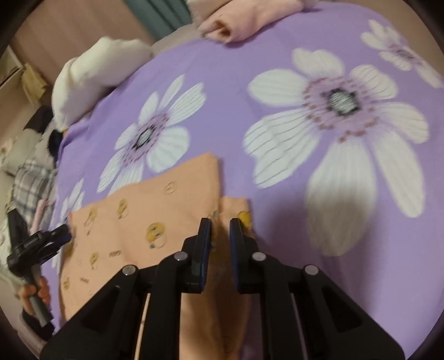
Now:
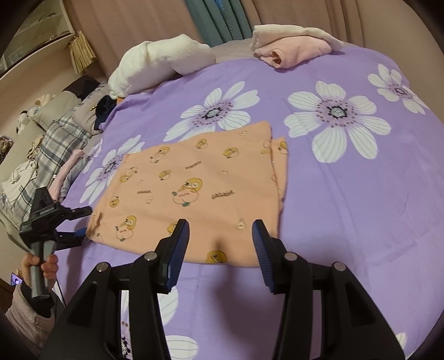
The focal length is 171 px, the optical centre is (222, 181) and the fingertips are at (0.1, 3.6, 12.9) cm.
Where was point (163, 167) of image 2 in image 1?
[92, 247]
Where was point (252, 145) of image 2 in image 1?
[182, 221]
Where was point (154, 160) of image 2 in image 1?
[87, 230]
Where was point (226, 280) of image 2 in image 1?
out of view
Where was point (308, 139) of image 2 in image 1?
[298, 190]
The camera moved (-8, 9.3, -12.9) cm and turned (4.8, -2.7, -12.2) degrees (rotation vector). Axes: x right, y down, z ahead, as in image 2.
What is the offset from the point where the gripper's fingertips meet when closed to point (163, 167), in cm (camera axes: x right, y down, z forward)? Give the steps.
In image 1: (92, 247)
Lens distortion: too large to triangulate
Depth by eye ≈ 30.7 cm
Right of the camera ≈ -11.1 cm
Down from the camera ≈ -2.5 cm
Offset = (right, down, depth) - fingertips = (-11.1, -2.5, 30.7) - (0.1, 3.6, 12.9) = (-11.2, -6.1, 17.8) cm
Is that point where the fingertips would close? no
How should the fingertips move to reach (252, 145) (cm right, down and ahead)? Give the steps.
In image 1: (182, 221)
Lens distortion: small
Corrected for the turn = (182, 221) rotated by (-4.8, 2.7, 12.2) degrees = (180, 227)
Shift in y = 227 - 145 = 82 px
Pixels from centre = 227 - 181 = 46 px
Depth = (focal length * move down - pixels from centre * move ahead) / shift = (171 * 9.3 - 46 * (-12.9)) / 82 = (1590.3 - (-593.4)) / 82 = 2183.7 / 82 = 26.6 cm
Right of the camera ≈ 4.8 cm
Down from the camera ≈ -5.8 cm
Offset = (right, down, depth) - fingertips = (4.8, -5.8, 26.6) - (0.1, 3.6, 12.9) = (4.7, -9.4, 13.7) cm
Is that point where the fingertips would close? no
